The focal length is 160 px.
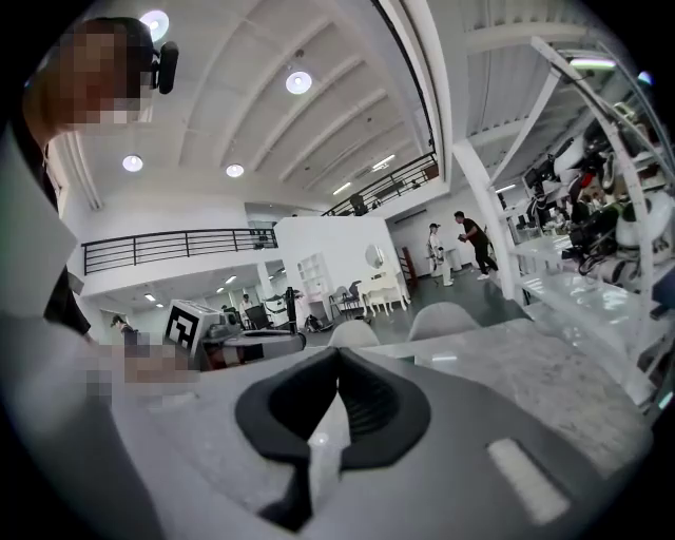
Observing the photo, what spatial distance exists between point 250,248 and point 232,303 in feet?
15.345

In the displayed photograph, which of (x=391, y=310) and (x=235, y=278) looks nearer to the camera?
(x=391, y=310)

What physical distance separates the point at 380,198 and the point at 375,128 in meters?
3.163

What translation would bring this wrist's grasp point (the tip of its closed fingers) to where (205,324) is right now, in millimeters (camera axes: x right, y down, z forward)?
(-165, 19, 58)

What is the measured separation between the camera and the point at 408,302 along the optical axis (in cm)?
341.1

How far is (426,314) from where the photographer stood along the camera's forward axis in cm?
80.9

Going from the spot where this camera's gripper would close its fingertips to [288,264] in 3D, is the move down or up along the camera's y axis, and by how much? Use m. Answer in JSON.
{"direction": "up", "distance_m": 0.219}

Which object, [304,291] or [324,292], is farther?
[304,291]

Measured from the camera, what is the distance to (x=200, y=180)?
4.244m

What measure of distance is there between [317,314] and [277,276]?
3616 millimetres

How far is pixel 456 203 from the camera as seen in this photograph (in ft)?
14.396

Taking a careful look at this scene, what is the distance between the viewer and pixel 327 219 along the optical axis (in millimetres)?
4384

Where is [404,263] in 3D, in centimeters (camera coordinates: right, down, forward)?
(218.7, -18.8, 506.1)

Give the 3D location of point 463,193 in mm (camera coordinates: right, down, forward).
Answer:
(4134, -2494, 4190)

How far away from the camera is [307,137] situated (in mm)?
5026

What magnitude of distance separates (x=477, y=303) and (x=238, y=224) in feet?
22.877

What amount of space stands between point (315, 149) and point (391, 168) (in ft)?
12.832

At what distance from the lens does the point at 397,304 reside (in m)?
3.714

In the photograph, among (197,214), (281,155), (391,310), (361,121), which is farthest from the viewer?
(281,155)

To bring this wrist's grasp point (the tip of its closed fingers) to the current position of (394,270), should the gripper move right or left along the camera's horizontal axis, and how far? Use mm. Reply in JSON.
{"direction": "right", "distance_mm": 1262}

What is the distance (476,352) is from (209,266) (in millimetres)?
5670

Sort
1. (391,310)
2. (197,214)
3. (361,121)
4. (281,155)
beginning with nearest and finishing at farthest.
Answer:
(391,310)
(197,214)
(361,121)
(281,155)

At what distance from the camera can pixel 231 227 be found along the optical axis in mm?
4883

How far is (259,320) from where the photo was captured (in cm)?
418.6

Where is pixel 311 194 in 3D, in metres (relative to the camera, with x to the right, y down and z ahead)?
(-1.429, -3.957, 7.979)

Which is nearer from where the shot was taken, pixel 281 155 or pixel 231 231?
pixel 231 231

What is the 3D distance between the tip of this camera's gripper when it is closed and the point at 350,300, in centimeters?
406.2
